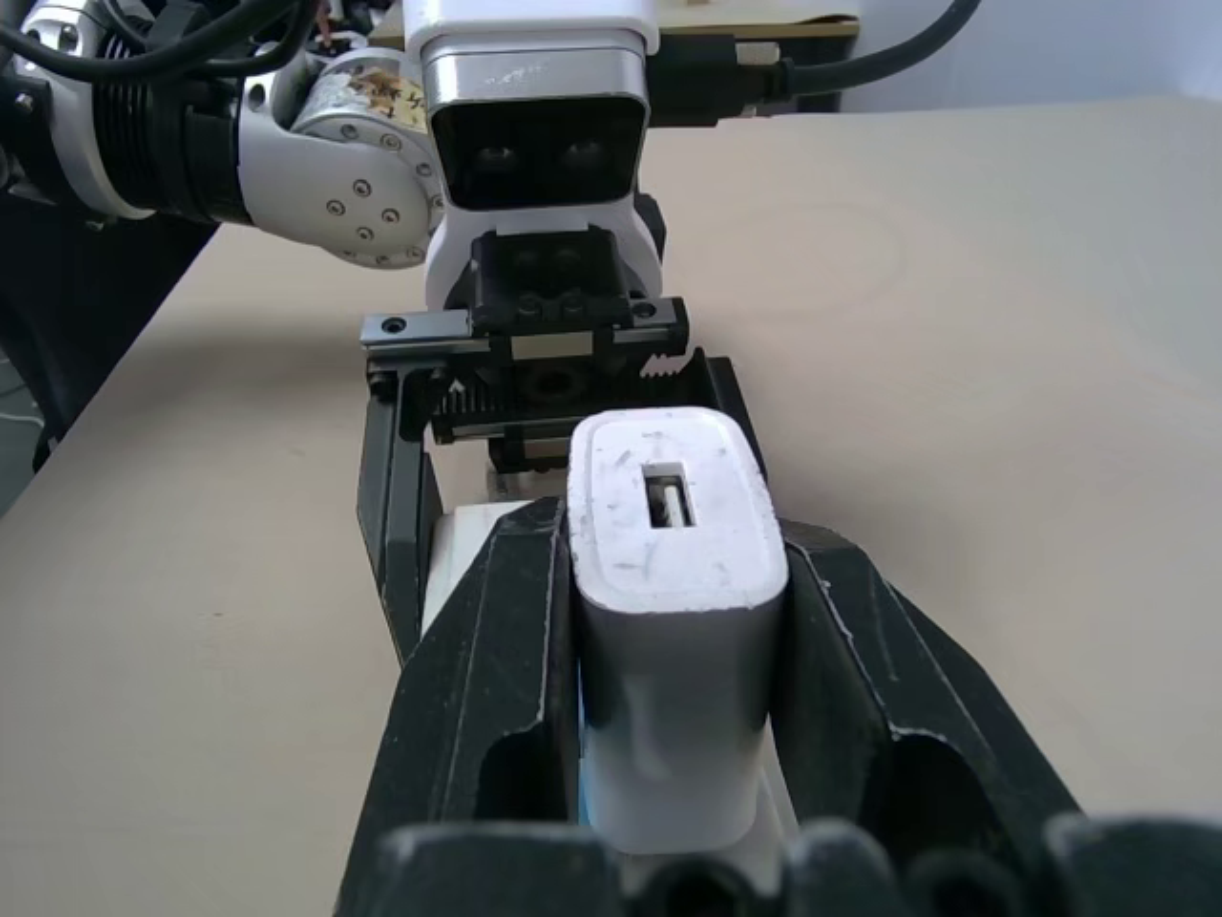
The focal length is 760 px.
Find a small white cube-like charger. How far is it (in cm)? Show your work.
Position in the image: (680, 572)
Edges: (581, 636), (778, 623)
Span in pixels = √((778 - 581)² + (636 - 623)²) = 197 px
Actual span ≈ 2.0 cm
Distance = focal length × actual span / span in pixels = 760 × 2.0 / 197 = 7.7 cm
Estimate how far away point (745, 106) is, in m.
0.15
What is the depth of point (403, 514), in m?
0.15
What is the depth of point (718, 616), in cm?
7.3
